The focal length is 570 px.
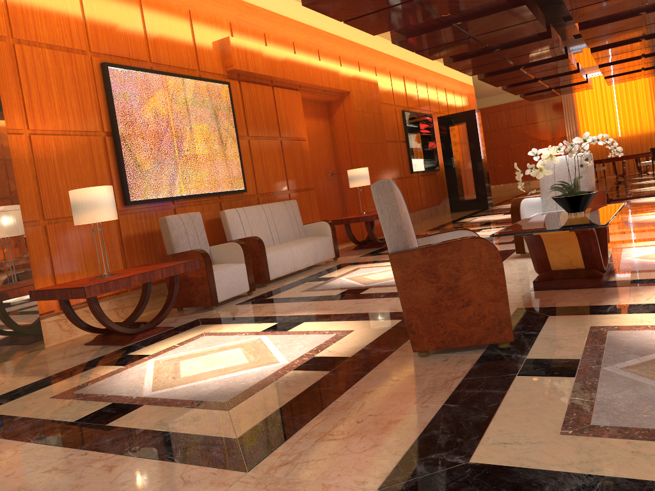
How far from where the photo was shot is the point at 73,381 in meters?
3.60

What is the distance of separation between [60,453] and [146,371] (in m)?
1.13

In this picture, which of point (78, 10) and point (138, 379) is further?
point (78, 10)

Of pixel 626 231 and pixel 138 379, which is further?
pixel 626 231

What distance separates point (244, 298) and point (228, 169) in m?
2.00

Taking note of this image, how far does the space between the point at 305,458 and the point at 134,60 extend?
17.2ft

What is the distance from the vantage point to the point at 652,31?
11727mm

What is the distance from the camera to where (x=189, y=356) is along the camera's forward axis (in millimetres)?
3787

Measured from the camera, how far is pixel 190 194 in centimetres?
655

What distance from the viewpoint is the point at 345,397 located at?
2590 mm

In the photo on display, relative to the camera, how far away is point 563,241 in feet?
13.2

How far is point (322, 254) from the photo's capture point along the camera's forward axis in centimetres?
754

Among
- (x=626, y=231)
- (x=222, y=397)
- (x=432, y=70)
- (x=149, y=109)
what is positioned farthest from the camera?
(x=432, y=70)

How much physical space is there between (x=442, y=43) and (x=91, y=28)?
20.8 feet

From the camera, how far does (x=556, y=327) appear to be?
3.17m

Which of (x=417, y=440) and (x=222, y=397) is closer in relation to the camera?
(x=417, y=440)

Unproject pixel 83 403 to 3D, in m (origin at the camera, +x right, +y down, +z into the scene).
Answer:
(-1.33, 0.99, 3.10)

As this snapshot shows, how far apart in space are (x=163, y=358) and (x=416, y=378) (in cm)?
191

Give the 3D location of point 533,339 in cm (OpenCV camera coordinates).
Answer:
(109, 62, 302)

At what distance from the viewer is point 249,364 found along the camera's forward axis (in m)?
3.37

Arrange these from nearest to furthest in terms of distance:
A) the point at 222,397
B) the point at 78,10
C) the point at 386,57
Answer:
the point at 222,397 < the point at 78,10 < the point at 386,57

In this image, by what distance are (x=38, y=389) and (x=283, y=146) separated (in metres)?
5.52

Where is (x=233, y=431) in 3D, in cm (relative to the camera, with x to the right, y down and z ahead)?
(-40, 88, 239)
